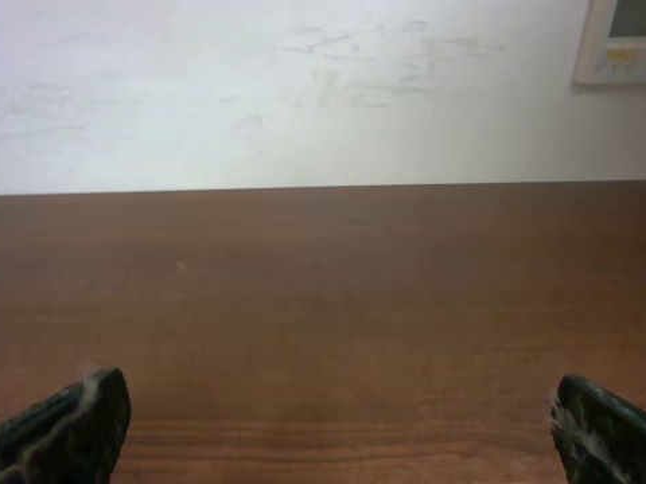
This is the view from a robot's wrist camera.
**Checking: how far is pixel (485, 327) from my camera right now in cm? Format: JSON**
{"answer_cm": 36.0}

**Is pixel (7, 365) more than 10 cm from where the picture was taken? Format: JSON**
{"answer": true}

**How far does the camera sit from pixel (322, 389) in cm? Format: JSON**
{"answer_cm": 31.3}

